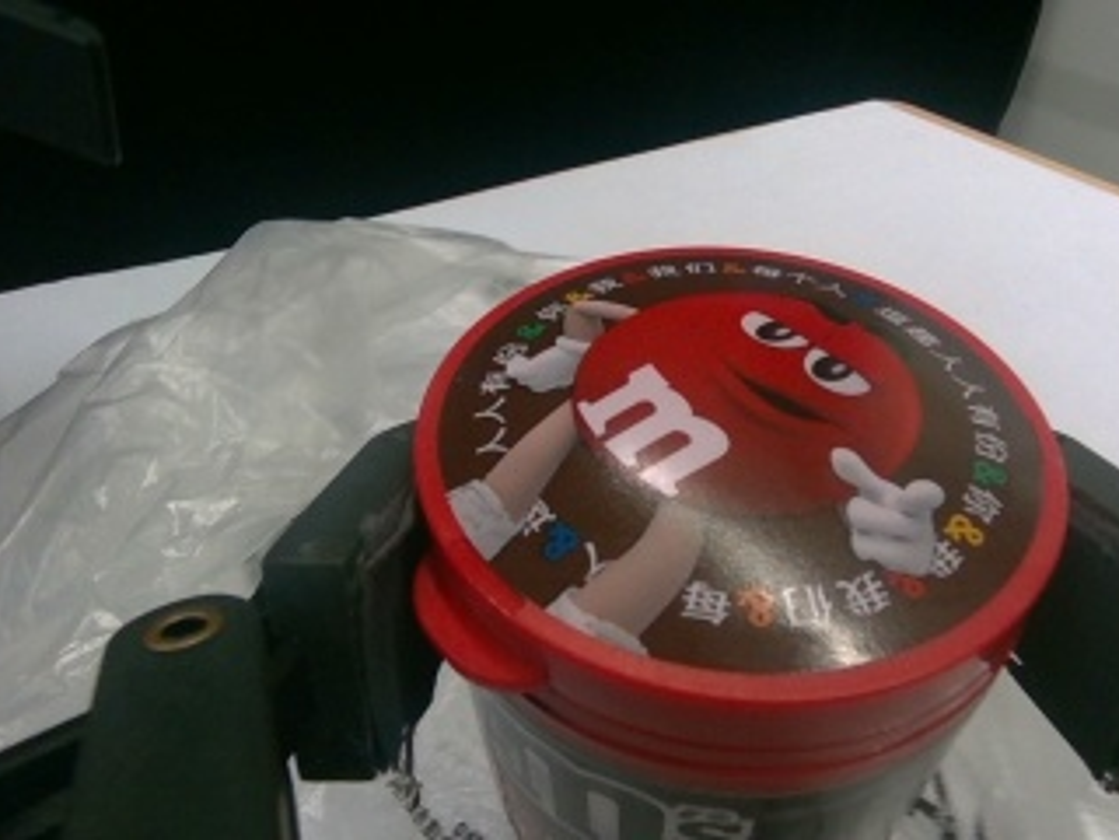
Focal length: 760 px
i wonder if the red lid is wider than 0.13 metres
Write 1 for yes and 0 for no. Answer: 0
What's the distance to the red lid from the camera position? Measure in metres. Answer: 0.061
